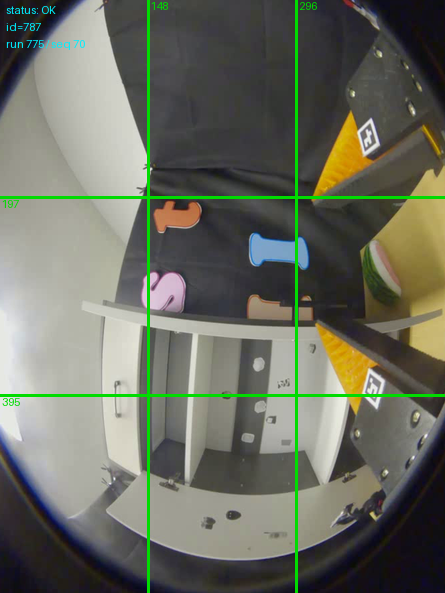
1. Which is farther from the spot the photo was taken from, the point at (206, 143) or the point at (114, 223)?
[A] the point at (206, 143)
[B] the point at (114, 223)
B
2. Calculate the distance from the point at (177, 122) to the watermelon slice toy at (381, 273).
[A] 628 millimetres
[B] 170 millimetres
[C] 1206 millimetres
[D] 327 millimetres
C
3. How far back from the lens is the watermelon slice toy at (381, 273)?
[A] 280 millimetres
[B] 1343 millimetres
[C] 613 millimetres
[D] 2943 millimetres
C
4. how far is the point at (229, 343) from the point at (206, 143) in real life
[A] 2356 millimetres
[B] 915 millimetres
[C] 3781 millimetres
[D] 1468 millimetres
B
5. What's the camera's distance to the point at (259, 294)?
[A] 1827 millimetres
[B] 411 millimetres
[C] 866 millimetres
C
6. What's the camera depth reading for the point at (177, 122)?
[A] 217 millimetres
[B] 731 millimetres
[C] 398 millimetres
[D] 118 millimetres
B
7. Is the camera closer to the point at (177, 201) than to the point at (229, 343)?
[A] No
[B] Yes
A
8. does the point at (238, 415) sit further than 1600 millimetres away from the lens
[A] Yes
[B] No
B
